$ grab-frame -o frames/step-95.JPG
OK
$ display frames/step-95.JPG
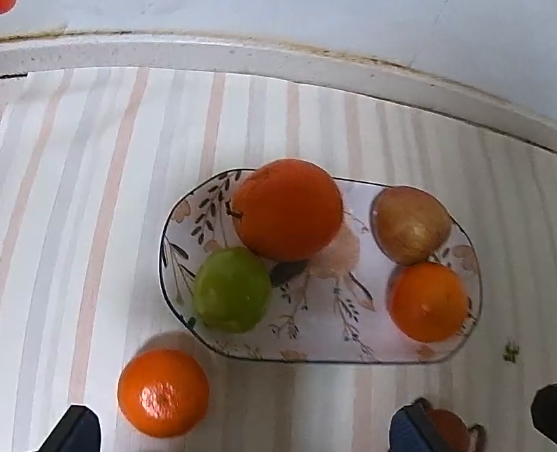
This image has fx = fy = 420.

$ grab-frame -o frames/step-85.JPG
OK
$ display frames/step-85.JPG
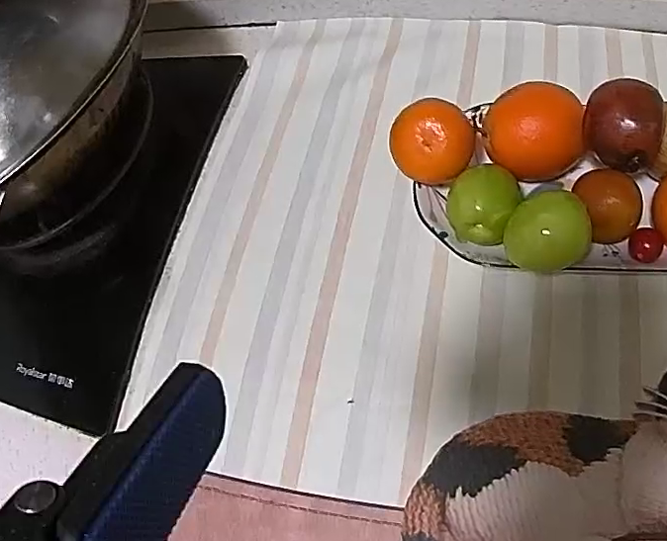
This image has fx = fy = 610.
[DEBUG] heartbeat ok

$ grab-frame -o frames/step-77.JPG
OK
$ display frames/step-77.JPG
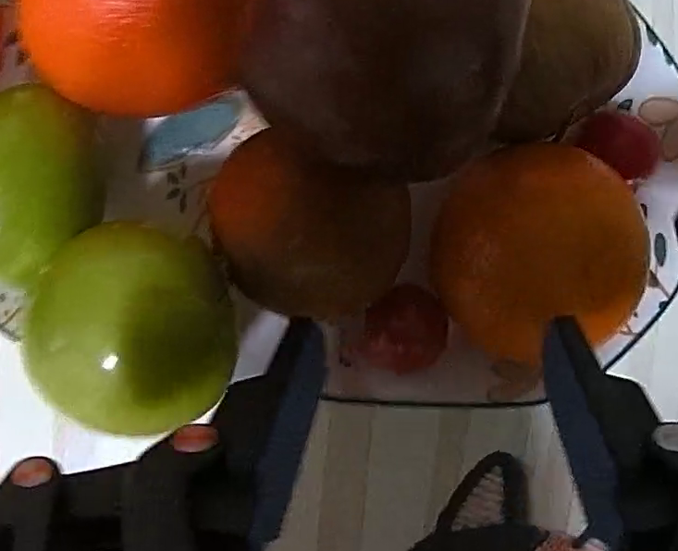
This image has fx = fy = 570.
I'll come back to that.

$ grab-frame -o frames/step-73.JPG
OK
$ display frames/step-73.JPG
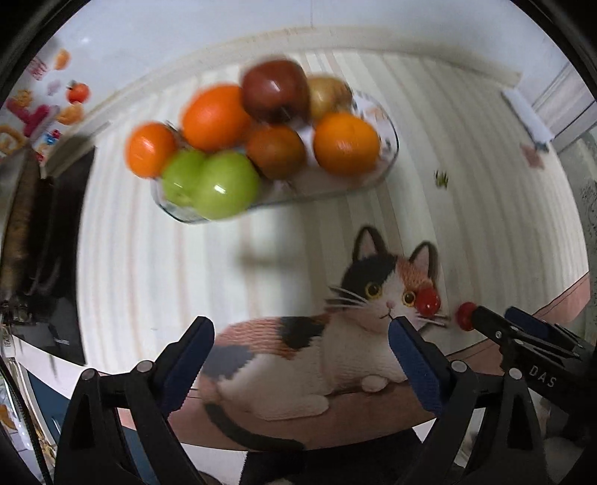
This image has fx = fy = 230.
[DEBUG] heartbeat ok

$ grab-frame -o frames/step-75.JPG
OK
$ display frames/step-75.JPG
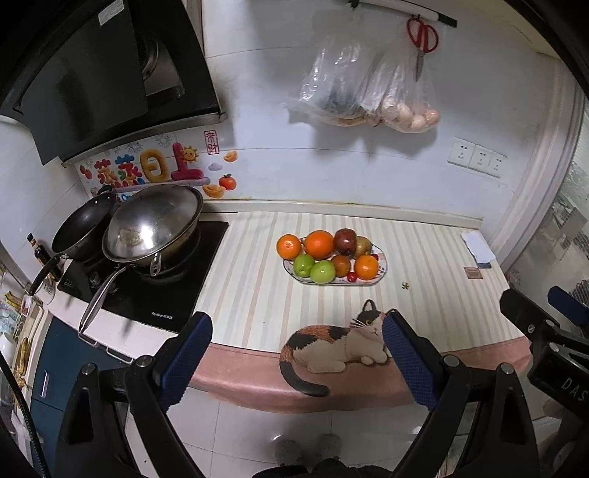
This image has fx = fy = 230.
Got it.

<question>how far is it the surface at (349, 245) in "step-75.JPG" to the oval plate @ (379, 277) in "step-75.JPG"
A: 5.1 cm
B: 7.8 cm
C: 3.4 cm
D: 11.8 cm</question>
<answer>D</answer>
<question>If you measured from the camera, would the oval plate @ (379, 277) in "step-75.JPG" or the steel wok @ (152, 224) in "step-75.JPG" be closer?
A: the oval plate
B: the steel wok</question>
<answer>B</answer>
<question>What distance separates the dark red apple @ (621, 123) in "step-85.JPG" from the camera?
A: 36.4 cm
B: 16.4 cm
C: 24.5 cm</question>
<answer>A</answer>
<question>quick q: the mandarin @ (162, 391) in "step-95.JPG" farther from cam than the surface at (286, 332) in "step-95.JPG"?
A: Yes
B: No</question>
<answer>B</answer>
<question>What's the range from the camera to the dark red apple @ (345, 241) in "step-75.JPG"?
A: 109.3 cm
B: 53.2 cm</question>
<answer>B</answer>
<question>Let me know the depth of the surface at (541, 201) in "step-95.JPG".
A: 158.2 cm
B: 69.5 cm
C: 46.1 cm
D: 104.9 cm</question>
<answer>C</answer>
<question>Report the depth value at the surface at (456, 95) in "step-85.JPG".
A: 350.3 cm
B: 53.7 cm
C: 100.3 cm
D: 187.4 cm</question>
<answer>B</answer>
